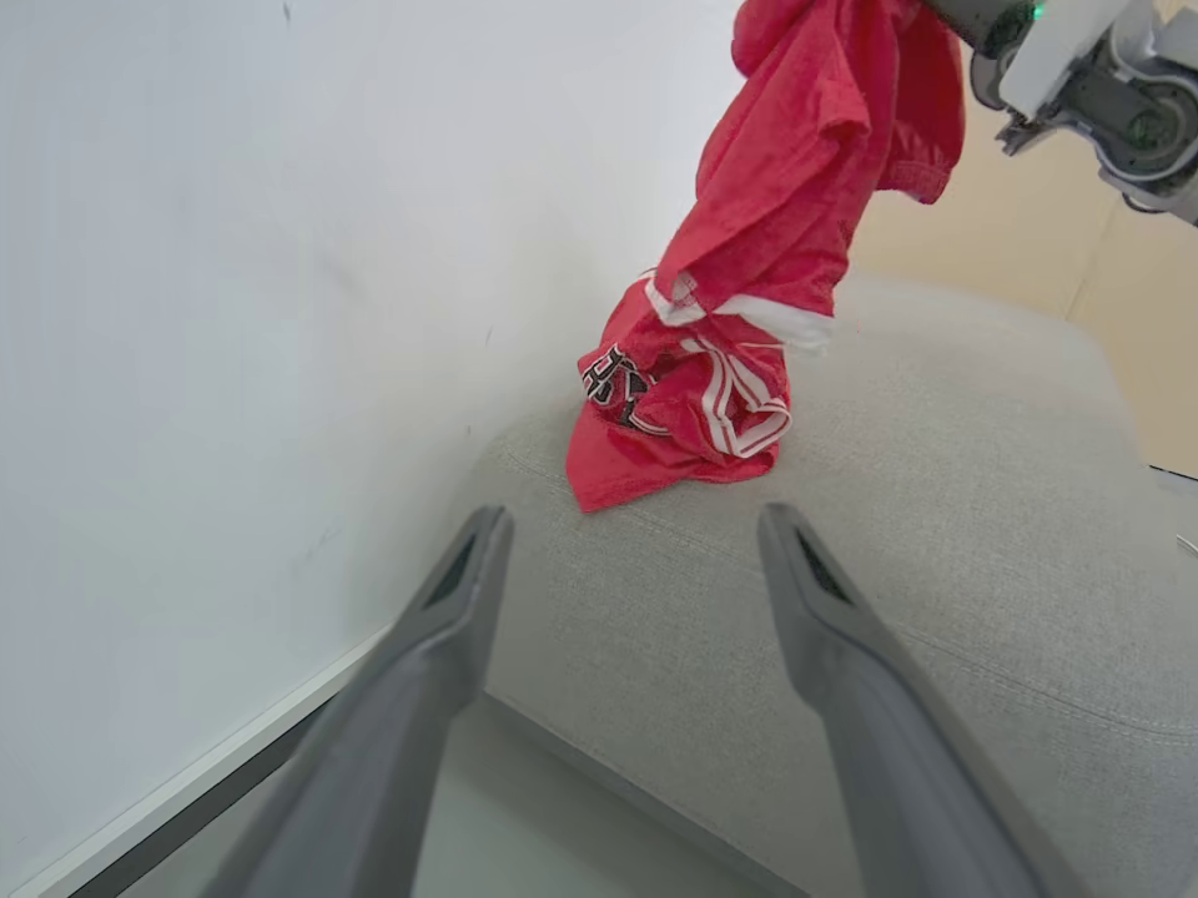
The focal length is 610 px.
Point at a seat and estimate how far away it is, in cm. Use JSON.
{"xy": [942, 563], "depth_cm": 37.8}
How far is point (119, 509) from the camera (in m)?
0.380
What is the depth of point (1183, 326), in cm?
135.6
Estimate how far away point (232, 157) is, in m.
0.366
